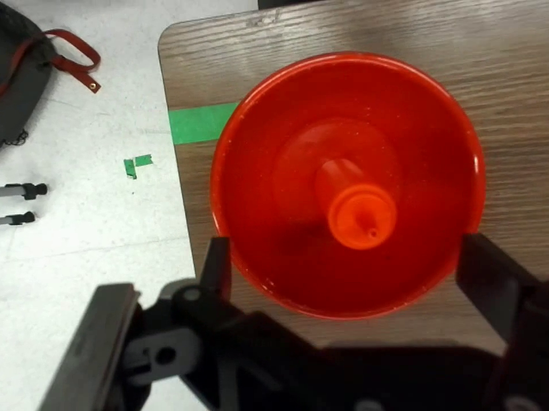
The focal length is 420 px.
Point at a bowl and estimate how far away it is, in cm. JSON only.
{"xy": [259, 188], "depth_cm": 29.1}
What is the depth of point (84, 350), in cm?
9.2
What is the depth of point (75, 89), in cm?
98.2
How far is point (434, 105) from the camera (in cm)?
23.4
